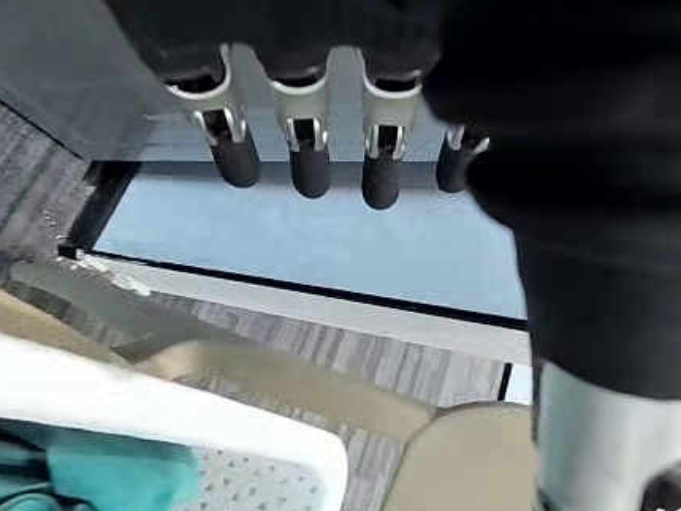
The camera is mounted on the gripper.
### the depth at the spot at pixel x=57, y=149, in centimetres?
67.0

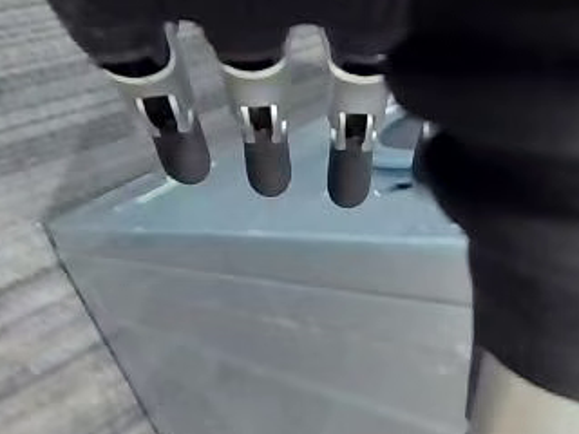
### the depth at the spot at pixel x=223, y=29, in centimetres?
8.5

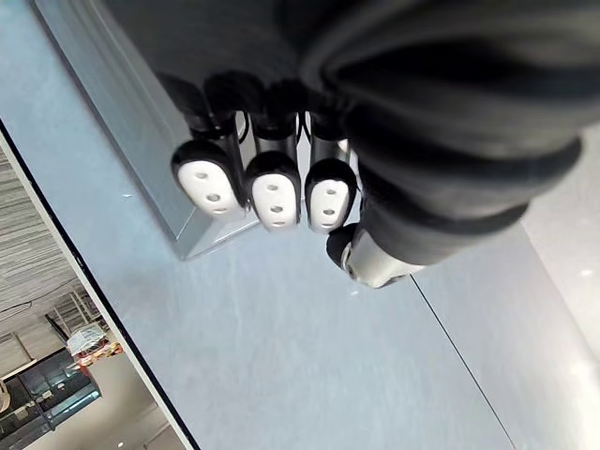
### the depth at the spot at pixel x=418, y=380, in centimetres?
56.6

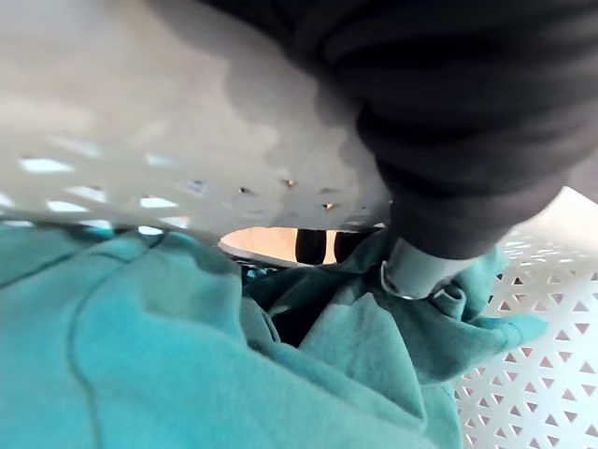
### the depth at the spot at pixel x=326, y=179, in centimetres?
9.0

